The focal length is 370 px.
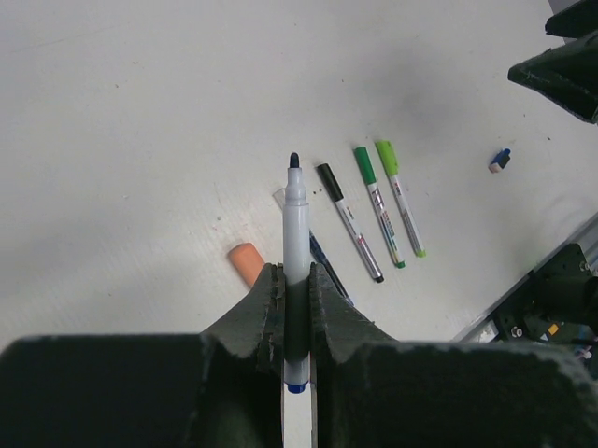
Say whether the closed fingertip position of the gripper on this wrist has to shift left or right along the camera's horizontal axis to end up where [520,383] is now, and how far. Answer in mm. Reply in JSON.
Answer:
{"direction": "right", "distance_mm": 19}

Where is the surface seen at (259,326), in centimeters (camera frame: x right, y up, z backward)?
(-0.9, -2.2, -8.4)

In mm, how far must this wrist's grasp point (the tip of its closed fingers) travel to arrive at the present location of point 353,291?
251

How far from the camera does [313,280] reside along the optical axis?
124 mm

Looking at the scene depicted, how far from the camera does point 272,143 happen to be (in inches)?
14.44

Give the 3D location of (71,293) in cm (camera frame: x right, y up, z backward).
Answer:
(-18.3, -5.3, -29.1)

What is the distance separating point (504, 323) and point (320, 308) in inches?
18.10

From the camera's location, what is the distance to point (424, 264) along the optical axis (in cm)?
42.8

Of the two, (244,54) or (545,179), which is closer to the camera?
(244,54)

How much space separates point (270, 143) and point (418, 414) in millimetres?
353

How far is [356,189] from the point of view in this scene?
0.400 m

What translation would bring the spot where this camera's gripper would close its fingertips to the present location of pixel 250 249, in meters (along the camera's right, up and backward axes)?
(-0.044, -0.002, -0.183)

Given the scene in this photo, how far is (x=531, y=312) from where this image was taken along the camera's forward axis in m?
0.483

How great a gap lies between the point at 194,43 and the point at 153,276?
0.221 meters

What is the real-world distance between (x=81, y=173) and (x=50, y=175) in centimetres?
2.2

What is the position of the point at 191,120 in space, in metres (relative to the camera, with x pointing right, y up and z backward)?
(-0.100, 0.099, -0.338)

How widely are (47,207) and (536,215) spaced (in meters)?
0.577

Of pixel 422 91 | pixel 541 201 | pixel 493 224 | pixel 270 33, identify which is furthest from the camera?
pixel 541 201

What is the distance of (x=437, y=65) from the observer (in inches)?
18.12

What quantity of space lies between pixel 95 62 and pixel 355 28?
275 millimetres

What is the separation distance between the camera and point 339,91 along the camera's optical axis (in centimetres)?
40.2

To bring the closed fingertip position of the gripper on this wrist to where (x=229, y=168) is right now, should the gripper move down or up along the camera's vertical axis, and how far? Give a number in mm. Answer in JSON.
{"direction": "up", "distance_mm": 74}

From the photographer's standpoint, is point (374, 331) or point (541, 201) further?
point (541, 201)

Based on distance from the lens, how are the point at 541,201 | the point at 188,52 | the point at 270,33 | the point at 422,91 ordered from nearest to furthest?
1. the point at 188,52
2. the point at 270,33
3. the point at 422,91
4. the point at 541,201

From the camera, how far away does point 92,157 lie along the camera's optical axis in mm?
305

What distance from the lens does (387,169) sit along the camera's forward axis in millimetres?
411

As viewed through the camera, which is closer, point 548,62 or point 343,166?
point 548,62
